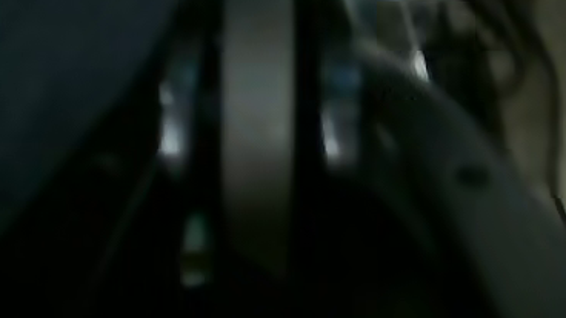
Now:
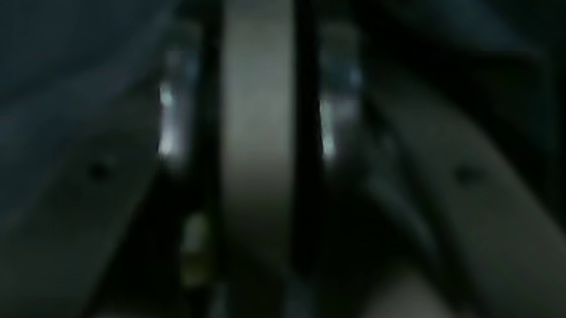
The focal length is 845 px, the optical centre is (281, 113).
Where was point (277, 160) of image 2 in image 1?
moved
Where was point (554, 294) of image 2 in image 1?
on the gripper
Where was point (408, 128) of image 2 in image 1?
on the gripper
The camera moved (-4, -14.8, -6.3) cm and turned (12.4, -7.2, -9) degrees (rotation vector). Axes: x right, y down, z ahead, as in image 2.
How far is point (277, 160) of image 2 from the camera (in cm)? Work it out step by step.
In image 1: it moved, so can't triangulate
Depth ≈ 9.2 cm
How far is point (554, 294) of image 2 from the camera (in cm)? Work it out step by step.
In image 1: it moves with the camera, so can't triangulate
Depth ≈ 6.8 cm
